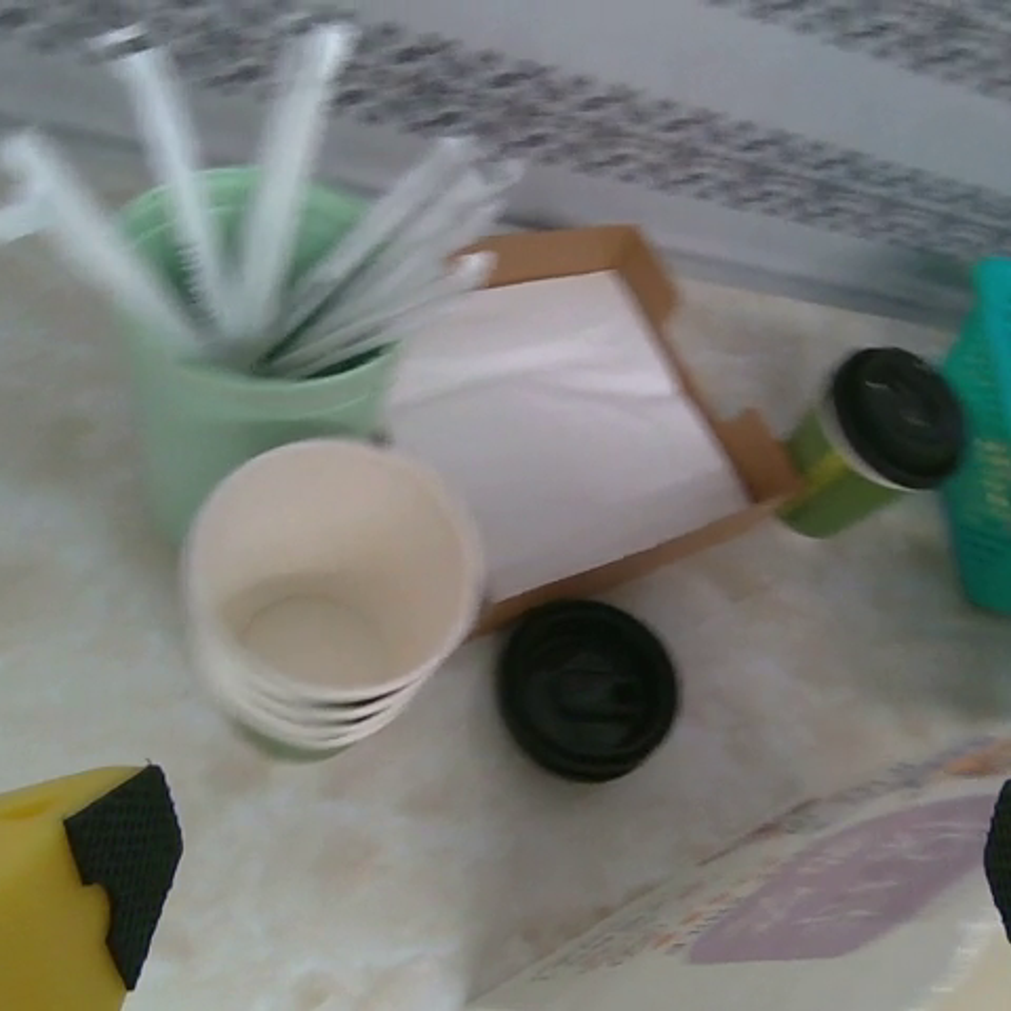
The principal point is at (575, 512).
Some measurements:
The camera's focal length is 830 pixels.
Taking the camera as the origin, where is the loose black lid? Express it as x, y, z in centimetres along x right, y down, z forward.
(0.5, 8.9, 41.6)
